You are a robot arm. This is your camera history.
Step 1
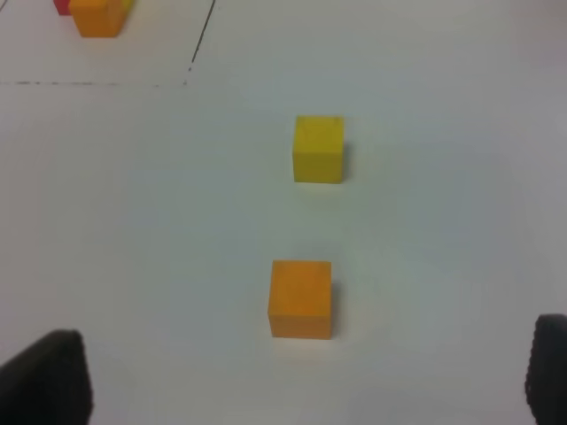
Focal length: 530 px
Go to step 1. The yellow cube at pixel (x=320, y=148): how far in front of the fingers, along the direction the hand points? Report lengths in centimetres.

roughly 31.2 cm

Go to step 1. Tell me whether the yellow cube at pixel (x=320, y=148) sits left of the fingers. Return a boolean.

false

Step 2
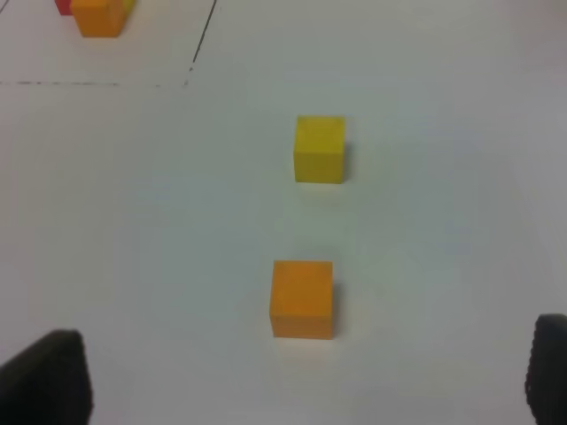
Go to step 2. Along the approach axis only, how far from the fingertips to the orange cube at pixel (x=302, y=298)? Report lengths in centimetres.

roughly 20.4 cm

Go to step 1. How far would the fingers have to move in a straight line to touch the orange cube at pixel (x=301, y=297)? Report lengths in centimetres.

roughly 23.2 cm

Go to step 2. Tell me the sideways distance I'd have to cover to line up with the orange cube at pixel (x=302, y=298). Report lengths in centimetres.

right by 1.0 cm

